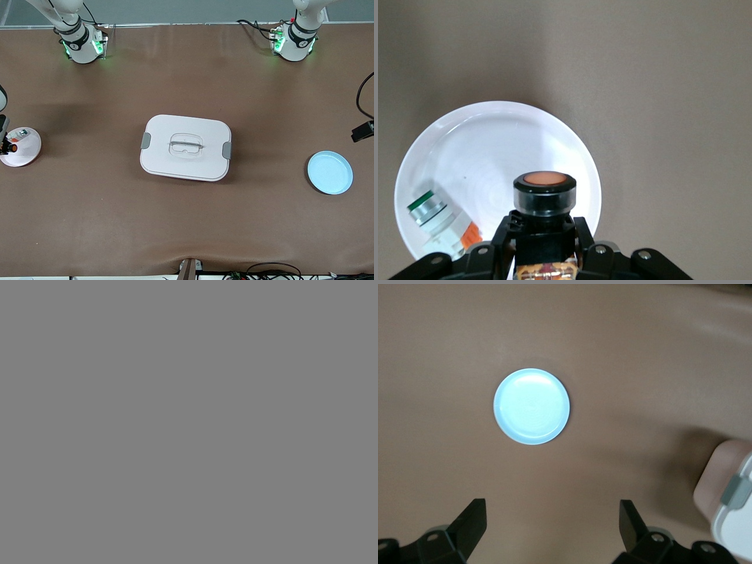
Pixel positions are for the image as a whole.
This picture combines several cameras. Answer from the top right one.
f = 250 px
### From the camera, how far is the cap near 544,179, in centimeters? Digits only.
14.3

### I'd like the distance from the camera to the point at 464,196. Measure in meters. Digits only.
0.231

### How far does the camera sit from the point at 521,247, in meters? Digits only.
0.124

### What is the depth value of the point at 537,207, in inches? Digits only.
5.0

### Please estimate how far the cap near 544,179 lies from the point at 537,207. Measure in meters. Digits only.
0.020

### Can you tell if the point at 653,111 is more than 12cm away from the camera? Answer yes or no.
yes

